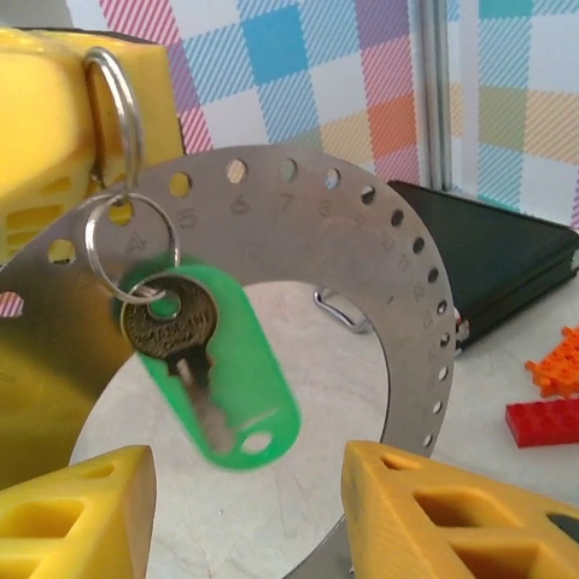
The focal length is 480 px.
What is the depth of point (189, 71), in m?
0.655
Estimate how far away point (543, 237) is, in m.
0.512
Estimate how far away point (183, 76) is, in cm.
65.6
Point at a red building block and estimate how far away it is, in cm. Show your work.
Location: (571, 421)
Edge pixels: (554, 401), (558, 444)
Size in pixels = sqrt((558 - 554)^2 + (444 - 401)^2) = 43 px
Actual size: about 3.4 cm
Depth = focal length * actual size / size in pixels = 480 * 3.4 / 43 = 38.0 cm
